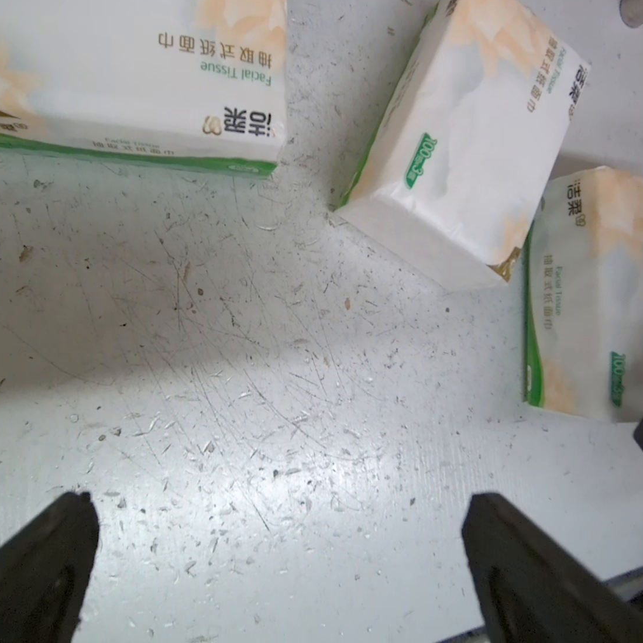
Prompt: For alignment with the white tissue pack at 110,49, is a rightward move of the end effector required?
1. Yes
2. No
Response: 2

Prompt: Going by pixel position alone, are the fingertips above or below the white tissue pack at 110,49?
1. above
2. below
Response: 2

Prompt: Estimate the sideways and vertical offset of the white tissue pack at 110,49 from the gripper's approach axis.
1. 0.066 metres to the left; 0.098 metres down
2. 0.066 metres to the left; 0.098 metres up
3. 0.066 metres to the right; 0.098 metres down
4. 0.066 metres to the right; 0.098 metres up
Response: 2

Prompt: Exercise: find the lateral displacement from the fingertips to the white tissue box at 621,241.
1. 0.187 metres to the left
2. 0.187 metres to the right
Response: 2

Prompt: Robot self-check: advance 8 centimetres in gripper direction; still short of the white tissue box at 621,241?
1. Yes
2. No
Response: 1

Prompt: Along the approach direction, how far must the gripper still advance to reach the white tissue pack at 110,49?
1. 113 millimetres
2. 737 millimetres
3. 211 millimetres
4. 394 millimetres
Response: 1

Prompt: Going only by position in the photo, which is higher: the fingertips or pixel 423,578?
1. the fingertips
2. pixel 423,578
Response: 1

